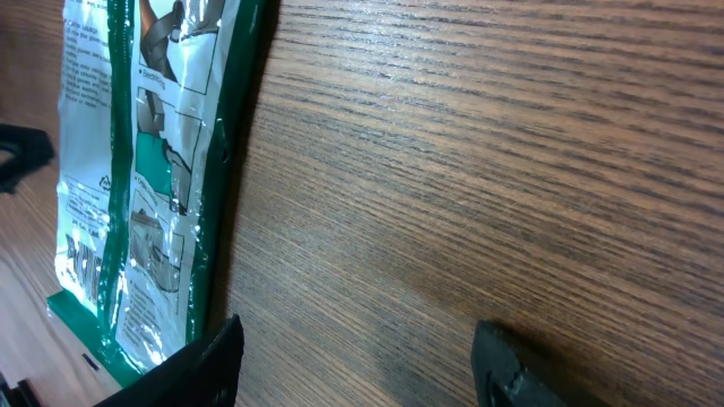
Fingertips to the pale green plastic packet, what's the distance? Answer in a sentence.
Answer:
The pale green plastic packet is 12.7 cm away.
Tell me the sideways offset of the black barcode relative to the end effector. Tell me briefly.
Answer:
Approximately 15.6 cm to the left.
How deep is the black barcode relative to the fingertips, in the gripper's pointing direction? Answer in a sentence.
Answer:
That'd be 10.2 cm.
